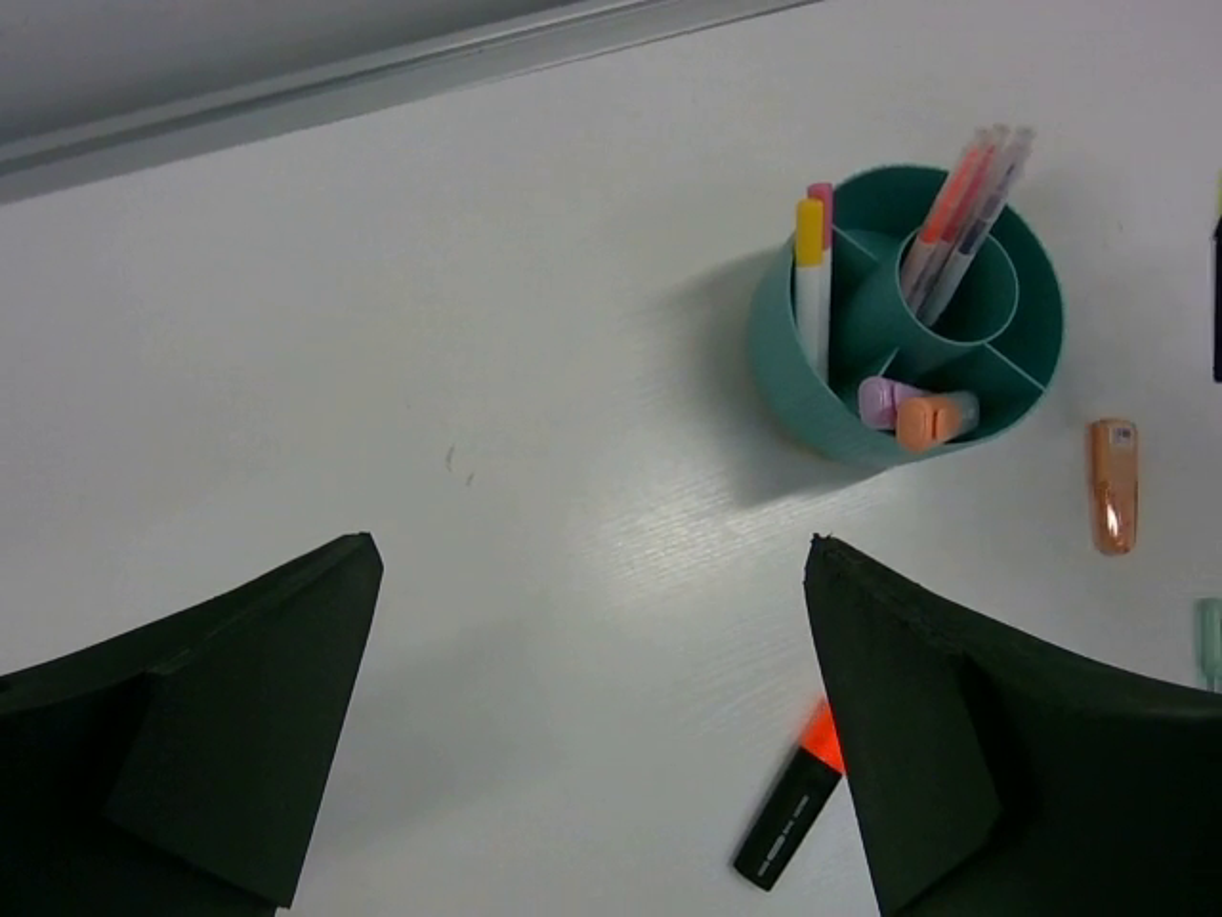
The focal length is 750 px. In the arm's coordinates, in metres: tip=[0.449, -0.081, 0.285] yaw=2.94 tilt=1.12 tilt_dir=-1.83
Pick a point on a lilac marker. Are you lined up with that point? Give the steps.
Lilac marker: pixel (881, 396)
Where the gripper would land if lowered straight down: (547, 613)
Offset right in the image ≈ 0.144 m
Offset up in the image ≈ 0.089 m
Image right, in the arm's axes = (cos(yaw), sin(yaw)) = (cos(2.94), sin(2.94)) = (-0.980, 0.200)
Image up, in the arm's axes = (-sin(yaw), cos(yaw)) = (-0.200, -0.980)
Move = offset right × image right + offset up × image up = 0.144 × (-0.980, 0.200) + 0.089 × (-0.200, -0.980) = (-0.159, -0.058) m
New position = tip + move = (0.449, -0.081) + (-0.159, -0.058) = (0.290, -0.139) m
Length of the move = √((-0.159)² + (-0.058)²) = 0.169 m
Lined up (within 0.02 m)? 0.169 ≥ 0.02, so no
